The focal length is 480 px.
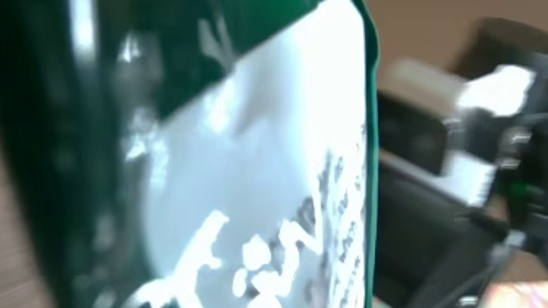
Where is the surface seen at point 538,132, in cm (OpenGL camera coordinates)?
(14.9, 1.2, -25.4)

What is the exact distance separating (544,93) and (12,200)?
31.9 cm

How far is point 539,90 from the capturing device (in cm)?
23.7

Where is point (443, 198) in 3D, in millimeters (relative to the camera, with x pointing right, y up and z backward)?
(81, -21, -219)

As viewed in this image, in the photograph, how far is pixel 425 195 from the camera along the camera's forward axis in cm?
22.1

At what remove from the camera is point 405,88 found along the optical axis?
20.5 cm

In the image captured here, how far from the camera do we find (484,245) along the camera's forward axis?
0.669 ft

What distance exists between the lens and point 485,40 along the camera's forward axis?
0.243 m

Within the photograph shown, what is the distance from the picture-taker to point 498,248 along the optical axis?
8.05 inches

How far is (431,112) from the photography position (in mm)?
198

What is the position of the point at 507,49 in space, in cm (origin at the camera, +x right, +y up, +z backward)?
(12.0, 5.4, -23.4)

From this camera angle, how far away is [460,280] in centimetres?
19.6

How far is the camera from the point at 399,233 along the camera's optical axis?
0.229 meters
